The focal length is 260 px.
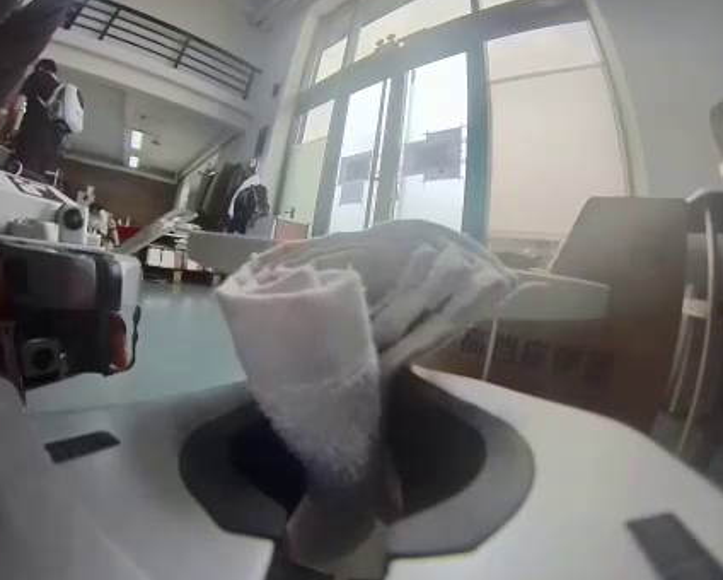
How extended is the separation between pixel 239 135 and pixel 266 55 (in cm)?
166.4

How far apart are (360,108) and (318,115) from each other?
2.872ft

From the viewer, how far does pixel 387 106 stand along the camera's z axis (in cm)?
205.8

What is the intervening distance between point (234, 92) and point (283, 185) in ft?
7.337

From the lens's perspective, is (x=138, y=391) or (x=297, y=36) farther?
(x=297, y=36)

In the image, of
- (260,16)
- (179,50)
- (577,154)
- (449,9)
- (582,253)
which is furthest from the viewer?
(260,16)

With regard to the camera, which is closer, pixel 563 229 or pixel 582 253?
pixel 582 253

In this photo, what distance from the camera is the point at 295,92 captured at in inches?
118.35

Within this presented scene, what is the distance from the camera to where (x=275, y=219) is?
2.380 metres

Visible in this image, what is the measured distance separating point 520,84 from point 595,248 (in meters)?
1.718

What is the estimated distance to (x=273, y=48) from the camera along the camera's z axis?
3198 mm

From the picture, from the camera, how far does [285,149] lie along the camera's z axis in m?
3.161

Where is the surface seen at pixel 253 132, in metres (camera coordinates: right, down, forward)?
(-1.735, -2.427, 3.375)

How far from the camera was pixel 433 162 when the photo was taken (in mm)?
1819

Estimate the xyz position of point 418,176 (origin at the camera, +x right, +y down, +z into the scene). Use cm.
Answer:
(46.9, -90.5, 191.3)

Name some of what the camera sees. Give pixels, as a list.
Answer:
- cloth [352, 316]

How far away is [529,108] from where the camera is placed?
4.332ft

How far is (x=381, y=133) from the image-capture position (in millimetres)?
2125
